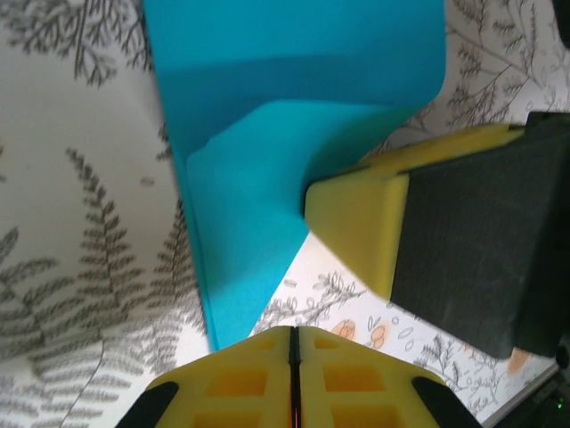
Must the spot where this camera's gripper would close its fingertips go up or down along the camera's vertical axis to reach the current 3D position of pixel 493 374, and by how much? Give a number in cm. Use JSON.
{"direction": "down", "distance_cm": 9.2}

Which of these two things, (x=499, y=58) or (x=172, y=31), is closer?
(x=172, y=31)

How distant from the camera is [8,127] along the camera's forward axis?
2.82 inches

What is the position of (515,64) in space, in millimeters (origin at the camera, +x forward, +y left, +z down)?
(166, -110, -72)

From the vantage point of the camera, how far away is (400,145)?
0.451 ft

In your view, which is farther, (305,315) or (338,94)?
(305,315)

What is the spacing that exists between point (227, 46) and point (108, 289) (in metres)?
0.07

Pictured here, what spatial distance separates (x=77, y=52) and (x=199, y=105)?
29 millimetres

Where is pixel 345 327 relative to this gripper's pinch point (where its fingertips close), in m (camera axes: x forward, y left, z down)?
(0.057, -0.023, 0.015)

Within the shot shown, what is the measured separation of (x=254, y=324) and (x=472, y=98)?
0.444ft

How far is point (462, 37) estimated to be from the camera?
0.459 ft

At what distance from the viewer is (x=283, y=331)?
0.09 meters

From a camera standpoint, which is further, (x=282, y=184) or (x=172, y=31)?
(x=282, y=184)

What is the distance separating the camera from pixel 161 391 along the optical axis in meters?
0.06

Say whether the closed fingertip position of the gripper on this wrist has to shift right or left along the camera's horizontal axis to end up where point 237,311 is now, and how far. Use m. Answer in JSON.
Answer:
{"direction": "left", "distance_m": 0.019}

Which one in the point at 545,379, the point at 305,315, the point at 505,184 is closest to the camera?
the point at 505,184

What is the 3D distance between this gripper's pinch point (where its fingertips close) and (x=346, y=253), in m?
0.03

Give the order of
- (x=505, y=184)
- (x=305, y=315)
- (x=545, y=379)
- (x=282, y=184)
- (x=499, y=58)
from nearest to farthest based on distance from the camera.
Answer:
(x=505, y=184)
(x=282, y=184)
(x=305, y=315)
(x=499, y=58)
(x=545, y=379)

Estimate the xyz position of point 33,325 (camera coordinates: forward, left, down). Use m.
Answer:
(0.085, 0.063, 0.027)

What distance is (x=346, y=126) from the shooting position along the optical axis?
0.374ft

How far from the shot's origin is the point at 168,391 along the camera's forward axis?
0.198 feet

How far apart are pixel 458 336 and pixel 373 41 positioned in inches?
3.72

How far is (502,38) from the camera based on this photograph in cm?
15.4

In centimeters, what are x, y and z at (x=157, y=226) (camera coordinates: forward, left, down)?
(9.5, 3.6, 0.3)

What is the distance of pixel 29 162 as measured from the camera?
0.07 meters

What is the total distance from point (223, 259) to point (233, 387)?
43mm
